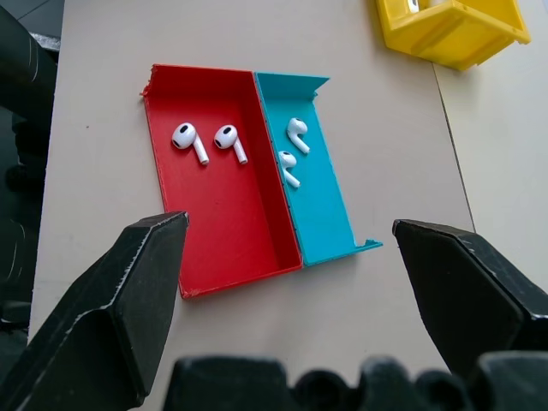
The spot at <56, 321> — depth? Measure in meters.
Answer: 0.056 meters, roughly.
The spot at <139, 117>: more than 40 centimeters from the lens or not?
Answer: No
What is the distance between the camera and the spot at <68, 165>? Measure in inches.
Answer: That's 8.1 inches.
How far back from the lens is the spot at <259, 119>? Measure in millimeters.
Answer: The camera is 243 millimeters from the spot at <259, 119>.
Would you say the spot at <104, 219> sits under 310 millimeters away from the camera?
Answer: Yes
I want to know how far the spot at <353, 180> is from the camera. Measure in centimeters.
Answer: About 29.9 centimeters from the camera.
